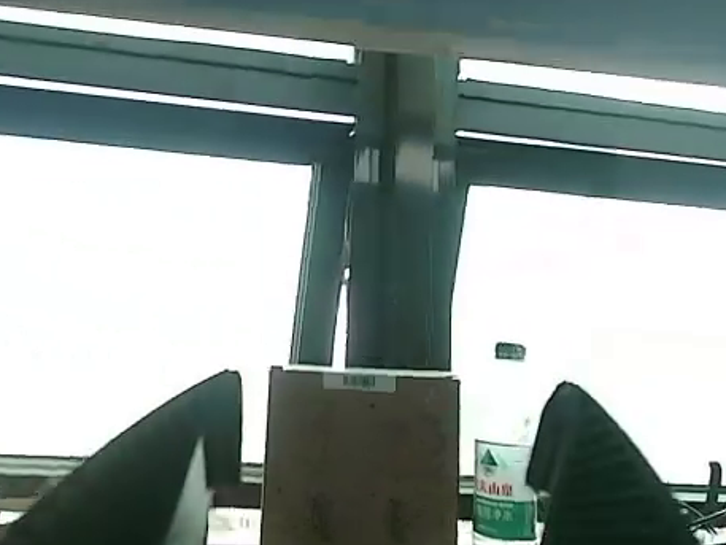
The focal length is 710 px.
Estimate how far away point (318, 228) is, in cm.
82.9
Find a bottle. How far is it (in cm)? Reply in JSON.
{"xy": [501, 466], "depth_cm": 67.4}
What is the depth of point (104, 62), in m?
0.757
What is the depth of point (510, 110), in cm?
81.1
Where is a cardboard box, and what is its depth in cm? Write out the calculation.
Location: (358, 472)
Edges: (262, 474), (457, 480)
Size in pixels = √((457 − 262)² + (480 − 474)²) = 195 px
True size ≈ 17.2 cm
Distance from the camera = focal length × true size ÷ size in pixels = 710 × 17.2 ÷ 195 = 62.6 cm
